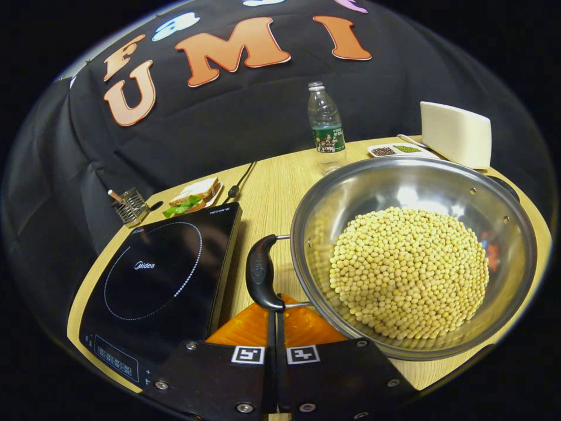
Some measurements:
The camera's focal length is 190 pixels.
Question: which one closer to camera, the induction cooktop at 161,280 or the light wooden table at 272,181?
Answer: Closer: the induction cooktop

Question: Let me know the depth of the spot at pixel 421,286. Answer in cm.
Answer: 12.9 centimetres from the camera.

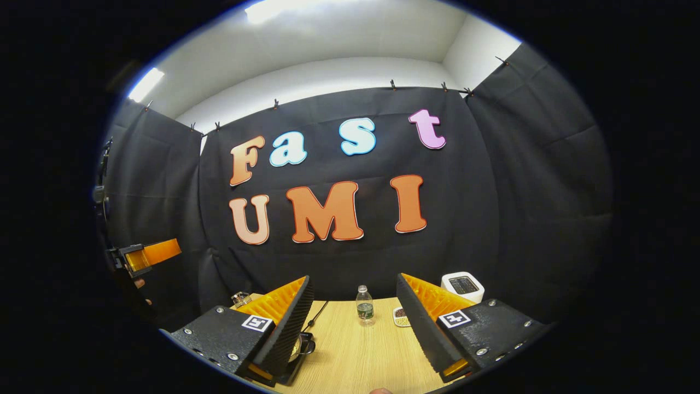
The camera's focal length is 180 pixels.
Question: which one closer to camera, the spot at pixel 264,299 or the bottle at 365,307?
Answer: Closer: the spot at pixel 264,299

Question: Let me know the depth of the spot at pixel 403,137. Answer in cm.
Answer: 84.2 centimetres from the camera.

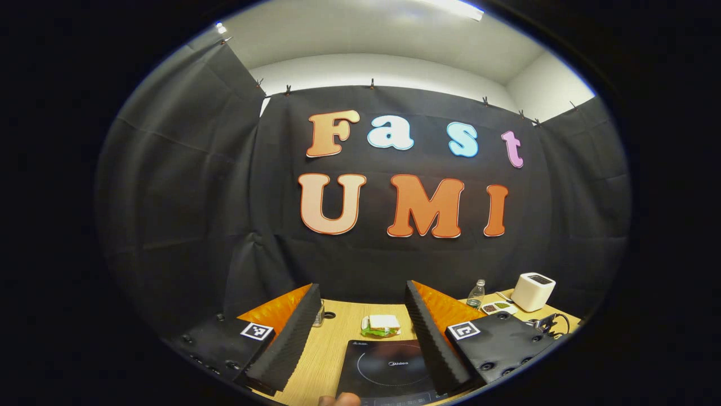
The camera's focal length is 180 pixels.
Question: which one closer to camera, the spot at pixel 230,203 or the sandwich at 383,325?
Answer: Closer: the sandwich at 383,325

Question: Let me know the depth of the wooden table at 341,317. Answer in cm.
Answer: 58.0 centimetres from the camera.

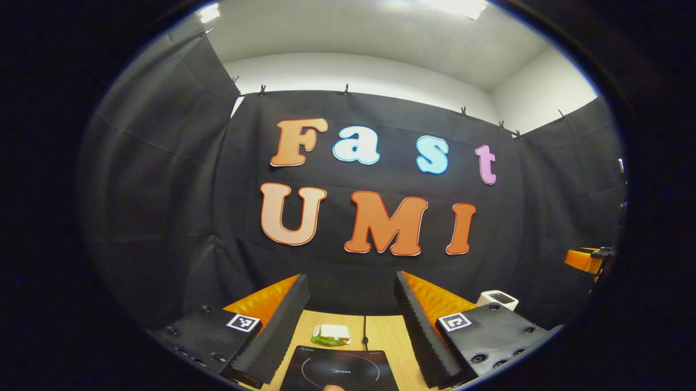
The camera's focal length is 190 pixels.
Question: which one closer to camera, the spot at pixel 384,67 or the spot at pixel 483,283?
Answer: Closer: the spot at pixel 483,283

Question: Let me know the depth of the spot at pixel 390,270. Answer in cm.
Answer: 72.2 centimetres from the camera.

